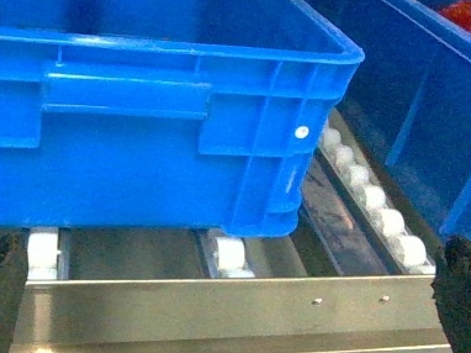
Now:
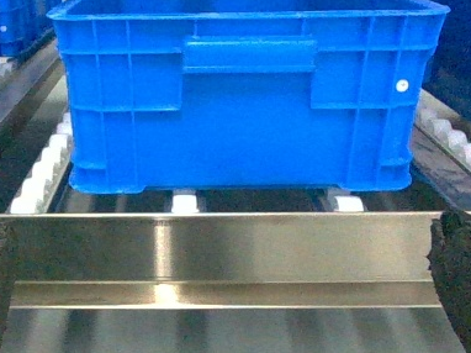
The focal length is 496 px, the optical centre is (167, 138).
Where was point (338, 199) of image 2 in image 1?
[219, 241]
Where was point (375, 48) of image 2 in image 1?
[278, 94]
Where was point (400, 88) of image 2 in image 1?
[299, 134]
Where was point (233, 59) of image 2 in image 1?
[107, 99]
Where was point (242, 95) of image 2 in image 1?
[117, 134]
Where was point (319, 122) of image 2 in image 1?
[207, 166]
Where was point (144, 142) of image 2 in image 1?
out of view
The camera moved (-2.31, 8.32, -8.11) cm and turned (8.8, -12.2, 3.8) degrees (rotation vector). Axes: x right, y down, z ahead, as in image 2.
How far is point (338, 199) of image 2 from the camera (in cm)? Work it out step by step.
In image 1: (219, 241)
Lens distortion: small
Without the rotation = (219, 241) rotated by (-8.8, 12.2, -3.8) degrees = (345, 324)
Disparity in y = 324 - 199 = 125 px
Pixels from centre = 324 - 138 = 186 px
Depth = (focal length * move down - pixels from centre * move ahead) / disparity = (496 * 8.32 - 186 * (-8.11)) / 125 = (4126.72 - (-1508.46)) / 125 = 5635.18 / 125 = 45.1 cm
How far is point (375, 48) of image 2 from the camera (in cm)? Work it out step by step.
In image 1: (278, 94)
Lens distortion: small
Without the rotation = (278, 94) rotated by (-8.8, 12.2, -3.8) degrees = (395, 159)
Disparity in y = 159 - 48 = 111 px
Pixels from centre = 159 - 138 = 21 px
Depth = (focal length * move down - pixels from centre * move ahead) / disparity = (496 * 8.32 - 21 * (-8.11)) / 111 = (4126.72 - (-170.31)) / 111 = 4297.03 / 111 = 38.7 cm
